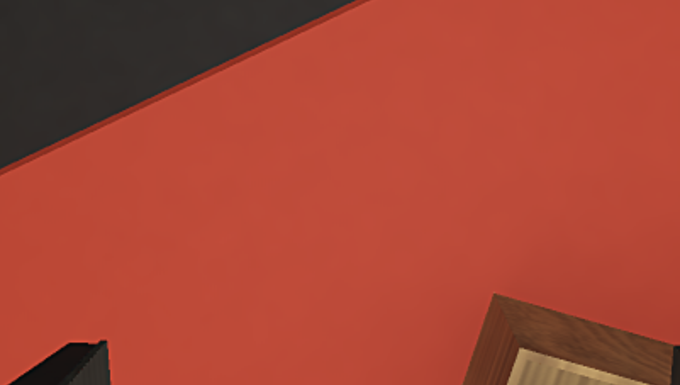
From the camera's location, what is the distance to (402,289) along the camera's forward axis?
0.283 meters

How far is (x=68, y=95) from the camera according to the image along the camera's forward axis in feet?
3.040

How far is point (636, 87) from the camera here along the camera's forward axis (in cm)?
26.8

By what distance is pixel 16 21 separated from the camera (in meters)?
0.915

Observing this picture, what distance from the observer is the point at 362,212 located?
0.279 meters

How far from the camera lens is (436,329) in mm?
285

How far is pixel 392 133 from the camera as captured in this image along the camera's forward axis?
0.274 metres
